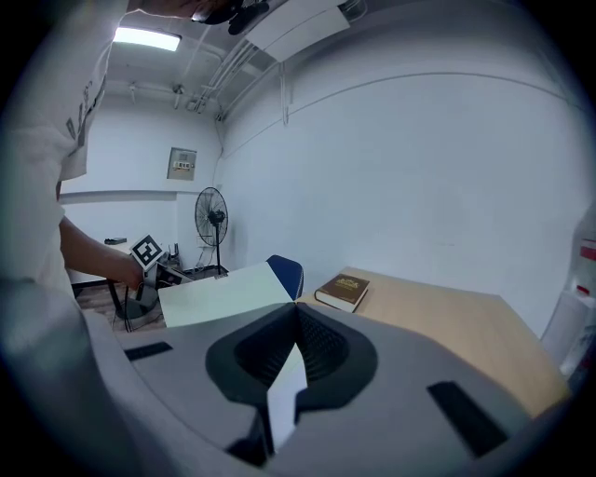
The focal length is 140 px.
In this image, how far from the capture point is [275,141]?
1.33 meters

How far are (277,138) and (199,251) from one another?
231.8 centimetres

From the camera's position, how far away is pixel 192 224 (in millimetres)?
2153

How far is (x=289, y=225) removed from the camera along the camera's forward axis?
127.5 centimetres

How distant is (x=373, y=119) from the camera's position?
2.353 feet

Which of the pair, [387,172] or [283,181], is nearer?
[387,172]

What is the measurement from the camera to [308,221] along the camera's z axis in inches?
44.49

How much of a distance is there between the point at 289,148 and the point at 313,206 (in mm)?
641

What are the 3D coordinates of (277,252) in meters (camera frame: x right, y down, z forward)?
(-0.227, 0.172, 1.408)

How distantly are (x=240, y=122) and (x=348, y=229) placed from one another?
7.766 feet

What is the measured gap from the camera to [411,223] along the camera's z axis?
66.9cm

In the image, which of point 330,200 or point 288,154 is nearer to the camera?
point 330,200

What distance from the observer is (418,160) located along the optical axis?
598 mm

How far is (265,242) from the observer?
59.67 inches

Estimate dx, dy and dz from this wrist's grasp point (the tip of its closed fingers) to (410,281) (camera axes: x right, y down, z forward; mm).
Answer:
(631, 205, 546)

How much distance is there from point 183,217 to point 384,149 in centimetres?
286.8

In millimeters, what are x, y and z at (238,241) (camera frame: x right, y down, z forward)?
(-870, 83, 1929)

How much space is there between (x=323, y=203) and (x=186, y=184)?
7.883 feet

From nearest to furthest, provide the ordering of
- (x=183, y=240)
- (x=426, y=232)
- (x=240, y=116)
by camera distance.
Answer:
(x=426, y=232)
(x=240, y=116)
(x=183, y=240)

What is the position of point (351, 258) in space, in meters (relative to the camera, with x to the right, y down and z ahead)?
(0.355, 0.154, 0.919)

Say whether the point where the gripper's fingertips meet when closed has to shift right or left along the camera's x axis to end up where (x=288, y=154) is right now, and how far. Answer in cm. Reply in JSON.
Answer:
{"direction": "left", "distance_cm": 9.9}

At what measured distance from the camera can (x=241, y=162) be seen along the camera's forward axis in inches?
70.41

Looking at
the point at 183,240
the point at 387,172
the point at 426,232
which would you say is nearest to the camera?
the point at 426,232

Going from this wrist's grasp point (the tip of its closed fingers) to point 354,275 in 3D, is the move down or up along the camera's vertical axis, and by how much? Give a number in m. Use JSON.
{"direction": "down", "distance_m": 0.178}

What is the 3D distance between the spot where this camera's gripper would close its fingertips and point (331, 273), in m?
0.98

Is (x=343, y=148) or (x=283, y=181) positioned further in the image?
(x=283, y=181)

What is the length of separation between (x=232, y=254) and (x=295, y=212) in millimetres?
1475
